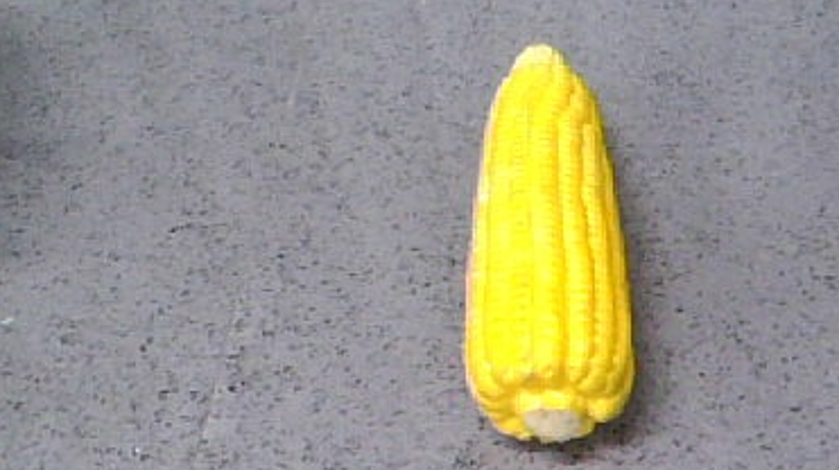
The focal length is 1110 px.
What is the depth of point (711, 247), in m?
0.404
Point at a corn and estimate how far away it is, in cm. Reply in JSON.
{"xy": [548, 297], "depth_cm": 32.8}
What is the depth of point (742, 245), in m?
0.404
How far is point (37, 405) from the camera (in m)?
0.366
